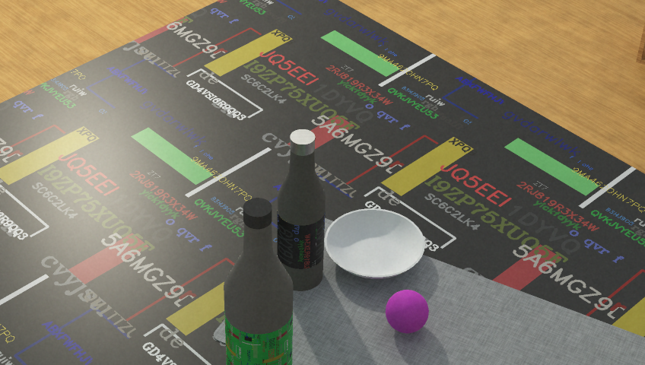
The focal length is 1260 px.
Comparing how far the bowl located at (374, 243) and the spot at (271, 31) are from the camera, the nearer is the bowl located at (374, 243).
Relative to the camera, the bottle located at (301, 215) sits at a depth of 5.1 ft.
The ball located at (407, 311) appears at a camera distance of 5.1 ft.
Straight-line distance, the bottle located at (301, 215) to the ball located at (407, 311): 0.6 ft.
The distance between the lens and the spot at (408, 23) is 10.8 ft.
